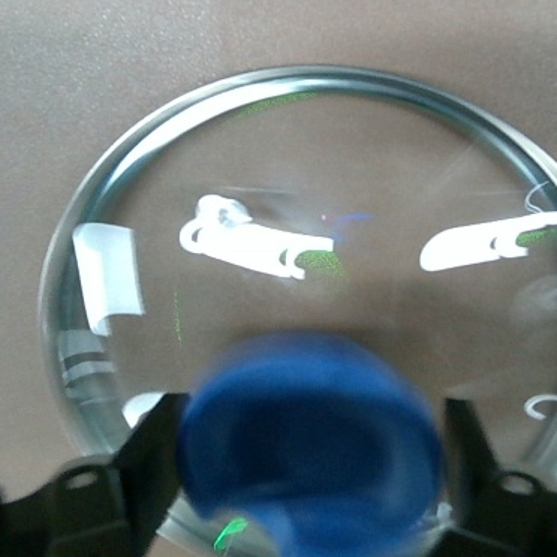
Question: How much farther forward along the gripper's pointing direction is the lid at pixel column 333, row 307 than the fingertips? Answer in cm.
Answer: Roughly 1.6 centimeters.

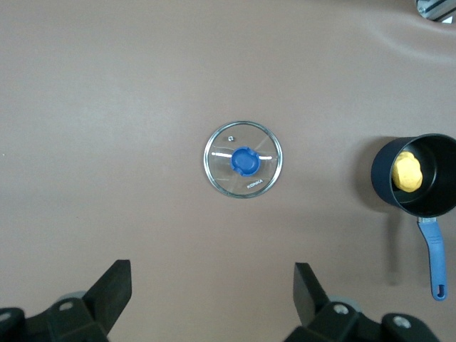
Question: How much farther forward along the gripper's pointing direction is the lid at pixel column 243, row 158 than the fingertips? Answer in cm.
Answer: Roughly 39.3 centimeters.

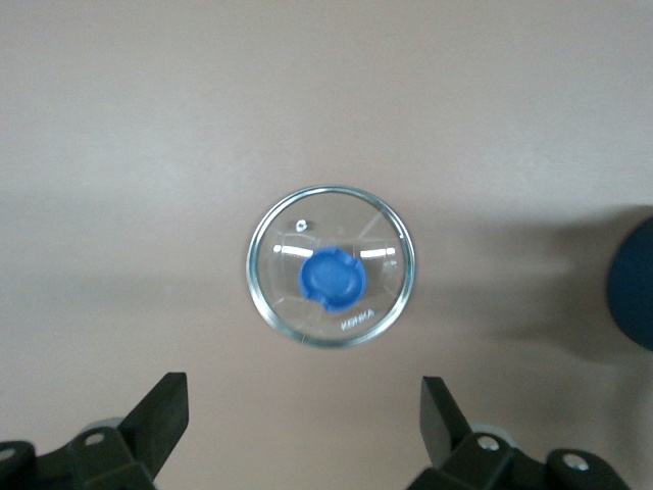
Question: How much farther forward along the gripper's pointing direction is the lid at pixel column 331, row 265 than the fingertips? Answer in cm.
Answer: Roughly 18.7 centimeters.

